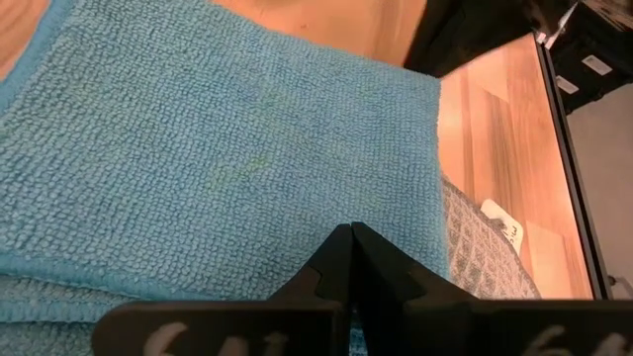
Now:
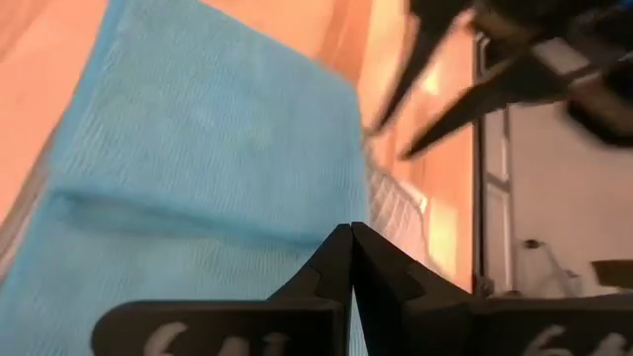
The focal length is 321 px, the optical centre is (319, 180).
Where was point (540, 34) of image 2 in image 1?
out of view
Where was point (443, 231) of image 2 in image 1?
[550, 268]
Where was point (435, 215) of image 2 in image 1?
[535, 245]
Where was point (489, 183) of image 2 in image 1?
[591, 203]
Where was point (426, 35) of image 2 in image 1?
moved
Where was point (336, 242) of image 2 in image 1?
on the gripper
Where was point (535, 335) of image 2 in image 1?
on the gripper
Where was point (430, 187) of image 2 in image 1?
[523, 210]
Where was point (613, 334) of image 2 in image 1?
on the gripper
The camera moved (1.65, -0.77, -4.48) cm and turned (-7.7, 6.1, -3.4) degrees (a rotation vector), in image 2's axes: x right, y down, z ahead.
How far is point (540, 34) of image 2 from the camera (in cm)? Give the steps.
Match in image 1: out of view, so can't triangulate
Depth by eye ≈ 14.7 cm
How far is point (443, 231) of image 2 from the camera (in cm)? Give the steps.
Match in image 1: (550, 268)
Lens distortion: small
Corrected for the turn = (550, 268) rotated by (7.7, -6.1, 3.4) degrees = (492, 230)
Disparity in x = 492 - 443 = 49 px
Pixels from centre = 492 - 319 = 173 px
Depth = (focal length · move right - pixels from centre · move ahead) / disparity = (321 · 1.65 - 173 · (-4.48)) / 49 = (529.65 - (-775.04)) / 49 = 1304.69 / 49 = 26.6 cm
